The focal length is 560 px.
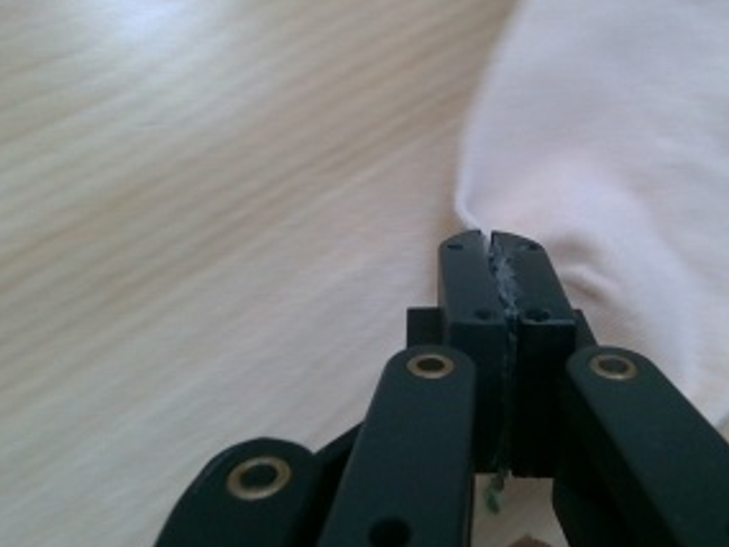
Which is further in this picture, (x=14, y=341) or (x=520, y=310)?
(x=14, y=341)

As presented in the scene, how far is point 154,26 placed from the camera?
0.156 m

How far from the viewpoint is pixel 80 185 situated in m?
0.133

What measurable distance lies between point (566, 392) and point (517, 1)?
14.0cm

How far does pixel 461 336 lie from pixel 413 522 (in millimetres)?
33

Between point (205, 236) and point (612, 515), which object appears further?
point (205, 236)

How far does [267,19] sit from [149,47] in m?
0.032

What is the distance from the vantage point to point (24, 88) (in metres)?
0.145

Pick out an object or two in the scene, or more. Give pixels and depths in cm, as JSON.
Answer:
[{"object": "pale sock", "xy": [681, 157], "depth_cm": 12.6}]

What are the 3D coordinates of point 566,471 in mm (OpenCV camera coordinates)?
(28, 27, 74)

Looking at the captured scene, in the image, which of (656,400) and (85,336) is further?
(85,336)

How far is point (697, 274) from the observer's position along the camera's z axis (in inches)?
4.44

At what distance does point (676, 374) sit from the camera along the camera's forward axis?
9.8 cm

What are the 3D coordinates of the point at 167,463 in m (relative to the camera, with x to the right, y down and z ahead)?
(-0.035, 0.035, 0.106)

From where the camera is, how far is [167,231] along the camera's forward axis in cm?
12.8

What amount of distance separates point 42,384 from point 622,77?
0.149 m

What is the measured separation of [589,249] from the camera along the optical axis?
0.110 metres

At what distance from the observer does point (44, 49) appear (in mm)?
151
